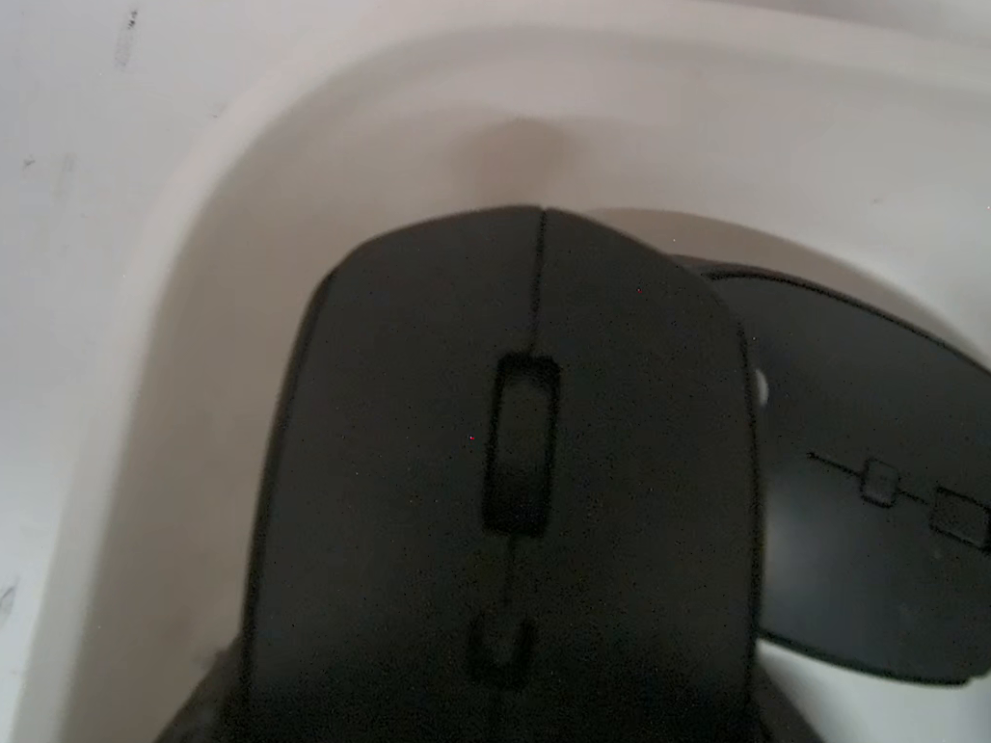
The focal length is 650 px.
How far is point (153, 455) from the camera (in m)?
0.079
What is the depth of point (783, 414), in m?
0.106
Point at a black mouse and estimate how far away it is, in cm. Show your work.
Pixel: (504, 590)
Endpoints: (256, 532), (760, 566)
Size in pixels = sqrt((760 - 256)^2 + (566 - 532)^2) = 505 px
Actual size ≈ 5.3 cm
Depth = focal length * actual size / size in pixels = 650 * 5.3 / 505 = 6.8 cm
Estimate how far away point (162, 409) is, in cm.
8.0
